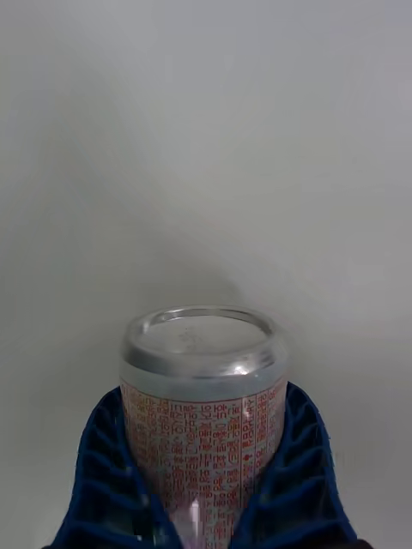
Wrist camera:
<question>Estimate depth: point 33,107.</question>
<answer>0.134 meters</answer>
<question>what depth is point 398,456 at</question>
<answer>0.152 meters</answer>
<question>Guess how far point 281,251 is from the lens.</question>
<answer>0.142 meters</answer>
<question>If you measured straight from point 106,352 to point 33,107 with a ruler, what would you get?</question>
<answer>0.105 meters</answer>
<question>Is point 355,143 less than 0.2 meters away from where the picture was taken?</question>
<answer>yep</answer>
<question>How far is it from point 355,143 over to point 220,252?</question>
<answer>0.072 meters</answer>
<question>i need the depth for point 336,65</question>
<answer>0.135 meters</answer>
